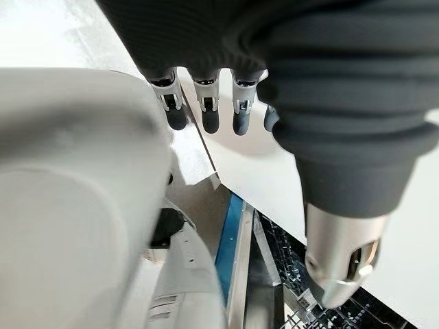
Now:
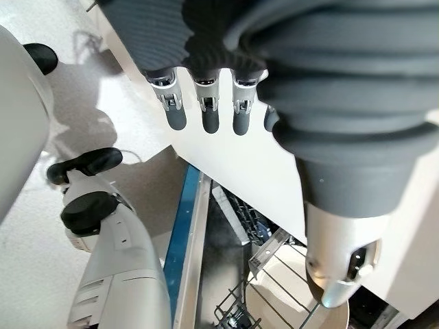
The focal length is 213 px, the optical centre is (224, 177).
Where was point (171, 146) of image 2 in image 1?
[216, 174]
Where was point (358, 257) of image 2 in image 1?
on the gripper
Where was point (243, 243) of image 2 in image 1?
[274, 284]
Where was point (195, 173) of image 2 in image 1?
[238, 202]
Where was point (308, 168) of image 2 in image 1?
on the gripper
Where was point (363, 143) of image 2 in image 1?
on the gripper
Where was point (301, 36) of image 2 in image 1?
on the gripper
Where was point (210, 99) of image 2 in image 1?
on the gripper
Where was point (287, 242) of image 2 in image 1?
hidden
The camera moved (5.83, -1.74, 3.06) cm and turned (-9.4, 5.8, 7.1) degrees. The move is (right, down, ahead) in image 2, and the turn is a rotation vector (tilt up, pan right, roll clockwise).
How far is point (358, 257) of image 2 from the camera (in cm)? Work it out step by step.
Match in image 1: it moves with the camera, so can't triangulate
Depth ≈ 7.1 cm
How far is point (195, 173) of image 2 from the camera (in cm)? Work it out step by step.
Match in image 1: (238, 202)
Lens distortion: small
With the camera's turn undone = (238, 202) rotated by (9.4, -5.8, -7.1) degrees = (217, 166)
Disparity in x = 217 - 195 = 22 px
Pixels from centre = 217 - 224 = -7 px
Depth = (focal length * move right - pixels from centre * move ahead) / disparity = (213 * 5.83 - (-7) * 3.06) / 22 = (1241.79 - (-21.42)) / 22 = 1263.21 / 22 = 57.4 cm
